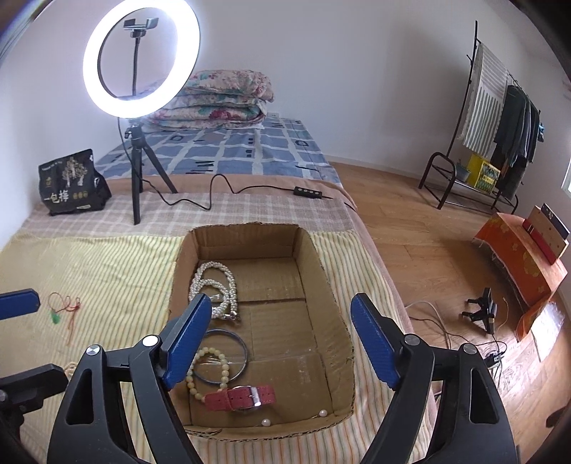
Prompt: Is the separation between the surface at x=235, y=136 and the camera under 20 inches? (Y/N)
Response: N

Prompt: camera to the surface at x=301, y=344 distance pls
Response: 24.3 centimeters

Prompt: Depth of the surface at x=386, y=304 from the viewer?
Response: 29.9 centimeters

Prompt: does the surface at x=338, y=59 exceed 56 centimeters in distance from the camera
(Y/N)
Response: Y

